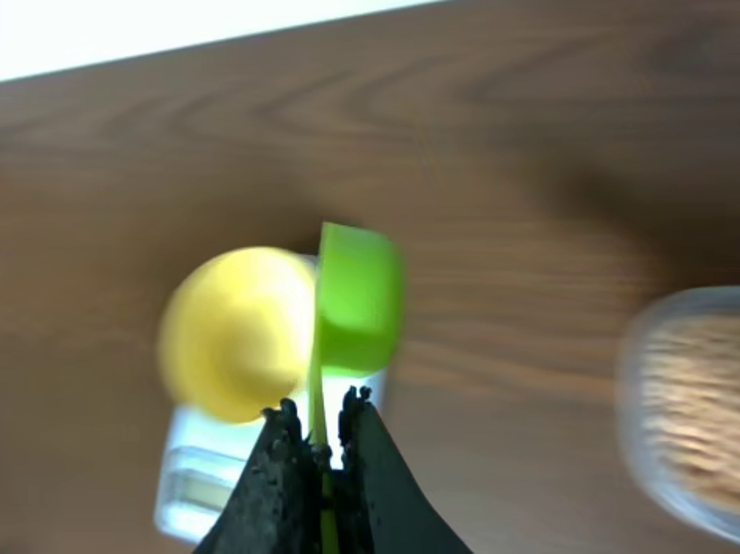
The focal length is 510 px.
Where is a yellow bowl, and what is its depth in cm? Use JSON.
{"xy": [238, 316], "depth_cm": 38.8}
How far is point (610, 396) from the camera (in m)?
0.317
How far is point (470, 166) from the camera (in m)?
0.403
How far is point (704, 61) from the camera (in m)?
0.361
